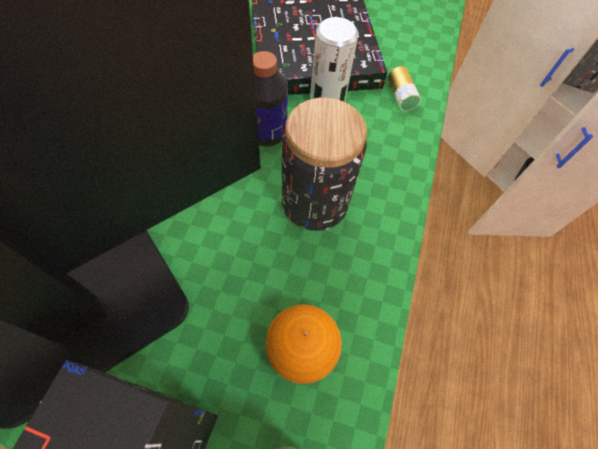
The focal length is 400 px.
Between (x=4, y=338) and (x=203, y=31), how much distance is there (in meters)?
0.390

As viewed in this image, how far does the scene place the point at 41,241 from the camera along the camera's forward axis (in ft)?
1.114

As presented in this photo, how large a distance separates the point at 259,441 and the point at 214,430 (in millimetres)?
47

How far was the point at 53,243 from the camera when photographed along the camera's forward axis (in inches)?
13.79

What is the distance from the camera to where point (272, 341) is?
39.4 cm

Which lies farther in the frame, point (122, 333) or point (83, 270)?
point (83, 270)

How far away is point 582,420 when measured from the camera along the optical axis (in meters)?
1.127

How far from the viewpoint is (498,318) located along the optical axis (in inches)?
49.34

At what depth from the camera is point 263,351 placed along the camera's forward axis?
1.463 feet

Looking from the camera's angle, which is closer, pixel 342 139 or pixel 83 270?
pixel 342 139

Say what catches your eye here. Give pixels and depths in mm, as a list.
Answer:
- box (297, 37): 639 mm
- bottle (270, 99): 500 mm
- can (333, 58): 508 mm
- jar (320, 162): 389 mm

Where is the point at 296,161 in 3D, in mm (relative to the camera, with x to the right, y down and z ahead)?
(-2, -64, 404)

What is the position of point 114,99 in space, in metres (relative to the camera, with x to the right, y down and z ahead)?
(-0.128, -0.087, 0.278)

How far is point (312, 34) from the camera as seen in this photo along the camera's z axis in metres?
0.645

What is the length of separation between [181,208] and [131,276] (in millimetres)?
114

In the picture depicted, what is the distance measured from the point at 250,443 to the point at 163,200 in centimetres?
26.0

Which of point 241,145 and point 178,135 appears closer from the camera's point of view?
point 178,135

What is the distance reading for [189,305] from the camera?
0.466 m
